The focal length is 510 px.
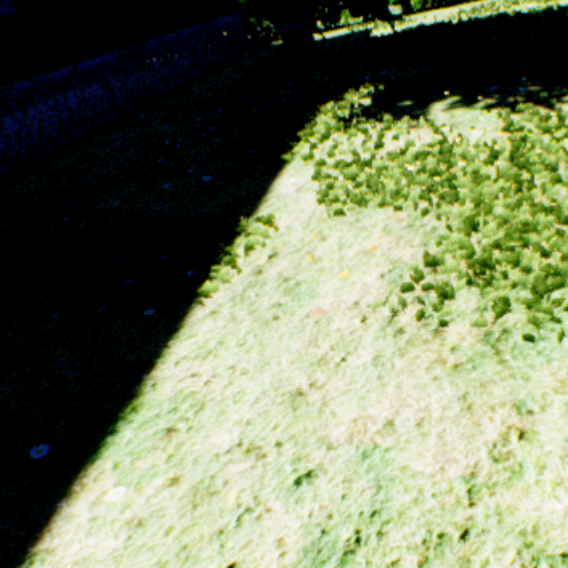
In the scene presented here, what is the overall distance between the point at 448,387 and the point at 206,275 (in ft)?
6.95

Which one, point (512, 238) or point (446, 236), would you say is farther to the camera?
point (446, 236)

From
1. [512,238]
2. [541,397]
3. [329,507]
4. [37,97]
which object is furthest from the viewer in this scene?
[37,97]

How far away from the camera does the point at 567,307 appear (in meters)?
2.40

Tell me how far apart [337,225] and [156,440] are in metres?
2.29

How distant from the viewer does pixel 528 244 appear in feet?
9.81

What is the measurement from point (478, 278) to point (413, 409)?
1128 mm

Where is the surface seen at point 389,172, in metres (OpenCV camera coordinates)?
(0.96, -0.97, 4.64)

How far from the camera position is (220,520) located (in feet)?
6.22

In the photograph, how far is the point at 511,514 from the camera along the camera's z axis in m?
1.56

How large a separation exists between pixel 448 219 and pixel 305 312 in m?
1.39

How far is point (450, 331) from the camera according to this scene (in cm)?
253

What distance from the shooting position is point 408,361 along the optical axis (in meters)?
2.41

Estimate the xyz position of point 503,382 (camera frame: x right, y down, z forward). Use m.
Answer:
(0.96, 0.43, 2.11)

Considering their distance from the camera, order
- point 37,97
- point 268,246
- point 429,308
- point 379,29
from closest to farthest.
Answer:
point 429,308 → point 268,246 → point 37,97 → point 379,29

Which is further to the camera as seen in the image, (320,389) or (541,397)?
(320,389)

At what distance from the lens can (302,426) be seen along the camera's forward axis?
222 centimetres

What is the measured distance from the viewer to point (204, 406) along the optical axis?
253cm

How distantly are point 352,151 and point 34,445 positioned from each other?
4159 mm

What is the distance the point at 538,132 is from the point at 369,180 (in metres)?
1.64

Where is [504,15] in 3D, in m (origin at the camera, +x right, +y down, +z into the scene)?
(5.34, -6.36, 12.57)

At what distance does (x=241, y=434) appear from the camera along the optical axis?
90.1 inches

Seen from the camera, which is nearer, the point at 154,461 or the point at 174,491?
the point at 174,491
